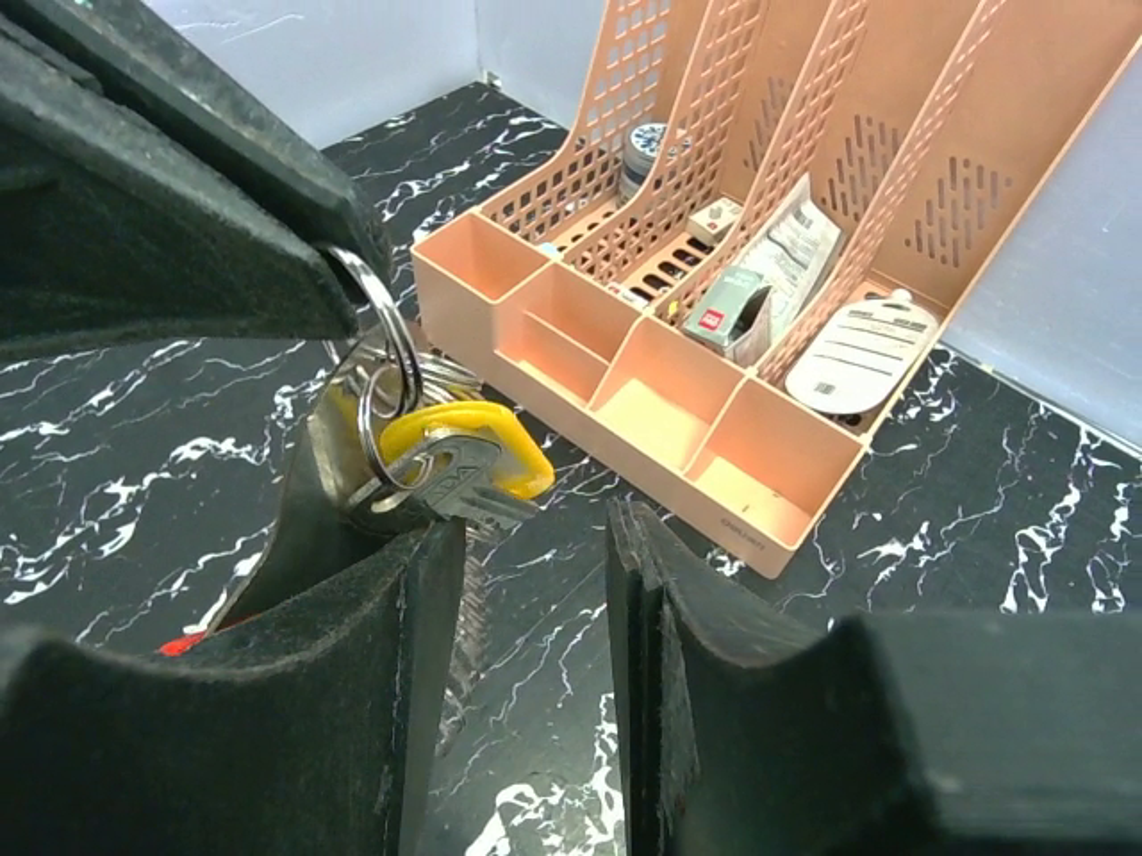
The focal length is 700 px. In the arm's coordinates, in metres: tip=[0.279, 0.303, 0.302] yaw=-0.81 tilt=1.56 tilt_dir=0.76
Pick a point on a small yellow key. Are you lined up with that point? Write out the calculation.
Small yellow key: pixel (473, 414)
Spot straight below the gripper: (530, 803)
Offset right in the picture: about -0.010 m
Offset up in the picture: about -0.007 m, ignoring height (the point only appears above the landing spot because of the viewpoint)
Picture right, in the arm's axes = (cos(yaw), sin(yaw)) = (cos(-0.81), sin(-0.81)) = (0.689, -0.724)
Picture up, in the arm's axes = (-sin(yaw), cos(yaw)) = (0.724, 0.689)
Move = offset right * picture right + offset up * picture up = -0.010 * (0.689, -0.724) + (-0.007) * (0.724, 0.689) = (-0.012, 0.002) m
New position = tip + move = (0.279, 0.303) + (-0.012, 0.002) = (0.267, 0.305) m
Distance to move = sqrt((-0.012)^2 + 0.002^2) = 0.012 m
Lined up (within 0.02 m)? 0.012 < 0.02, so yes
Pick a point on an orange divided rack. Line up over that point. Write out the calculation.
Orange divided rack: pixel (930, 115)
Spot straight below the gripper: (530, 803)
Offset right in the picture: about 0.249 m
Offset up in the picture: about 0.358 m
Picture right, in the arm's axes = (cos(yaw), sin(yaw)) = (cos(-0.81), sin(-0.81)) = (0.689, -0.724)
Picture up, in the arm's axes = (-sin(yaw), cos(yaw)) = (0.724, 0.689)
Move = offset right * picture right + offset up * picture up = 0.249 * (0.689, -0.724) + 0.358 * (0.724, 0.689) = (0.431, 0.066) m
New position = tip + move = (0.279, 0.303) + (0.431, 0.066) = (0.710, 0.369) m
Distance to move = sqrt(0.431^2 + 0.066^2) = 0.436 m
Lined up to begin with (within 0.02 m)? 0.436 >= 0.02, so no
